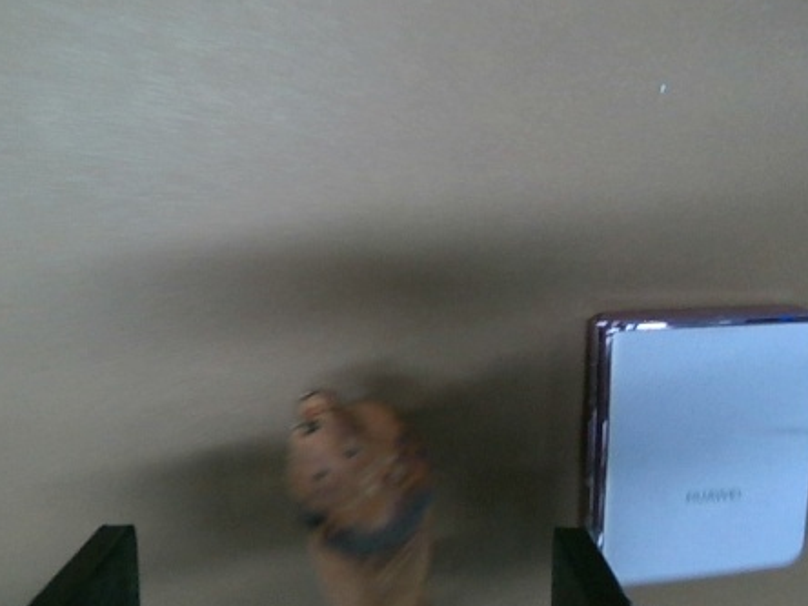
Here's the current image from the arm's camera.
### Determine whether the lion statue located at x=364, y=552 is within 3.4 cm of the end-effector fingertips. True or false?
True

